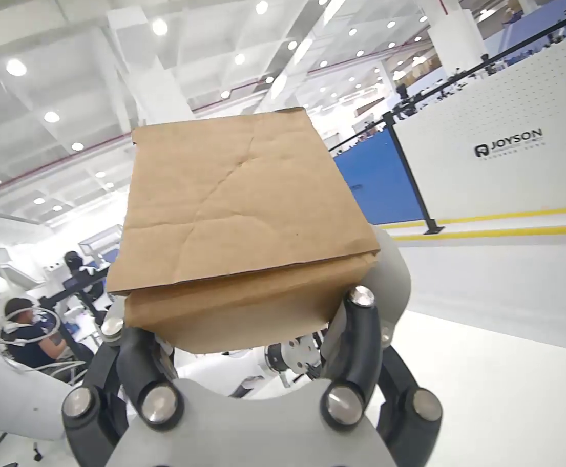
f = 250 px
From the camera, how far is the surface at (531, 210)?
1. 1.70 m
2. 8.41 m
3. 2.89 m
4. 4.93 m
1.
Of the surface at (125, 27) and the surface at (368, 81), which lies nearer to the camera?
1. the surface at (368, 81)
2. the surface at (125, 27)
2.
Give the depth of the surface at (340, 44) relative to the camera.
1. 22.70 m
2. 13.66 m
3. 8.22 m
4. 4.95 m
4.
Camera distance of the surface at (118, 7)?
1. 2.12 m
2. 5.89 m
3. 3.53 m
1.
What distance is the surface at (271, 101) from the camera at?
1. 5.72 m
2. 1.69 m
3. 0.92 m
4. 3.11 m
1.
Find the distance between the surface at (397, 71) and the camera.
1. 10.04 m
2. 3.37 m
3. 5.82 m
3.
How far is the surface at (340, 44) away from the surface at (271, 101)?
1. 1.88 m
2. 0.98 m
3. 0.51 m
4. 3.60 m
1.
